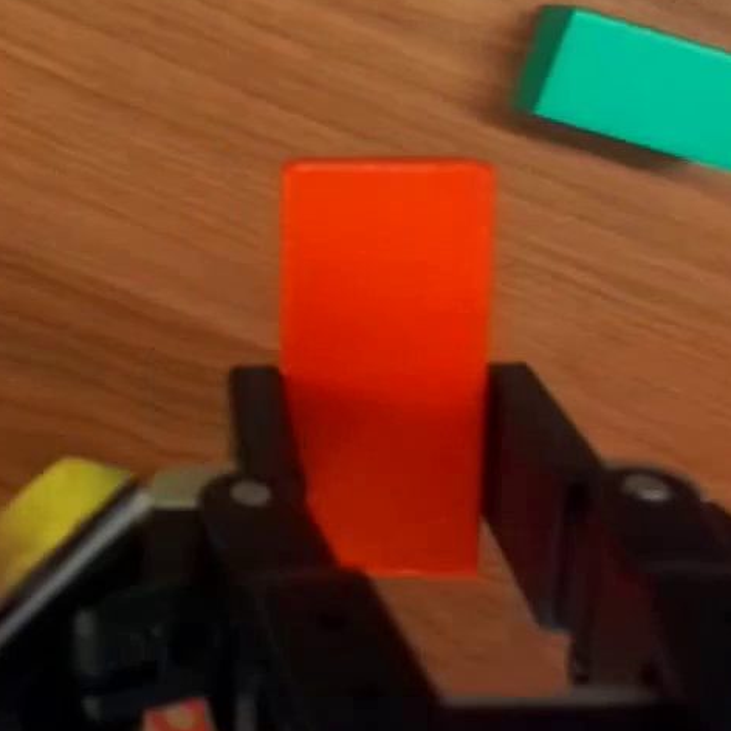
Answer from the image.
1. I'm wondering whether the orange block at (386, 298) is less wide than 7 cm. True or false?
True
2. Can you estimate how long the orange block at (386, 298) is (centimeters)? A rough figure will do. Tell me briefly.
The longest visible dimension of the orange block at (386, 298) is 6 cm.
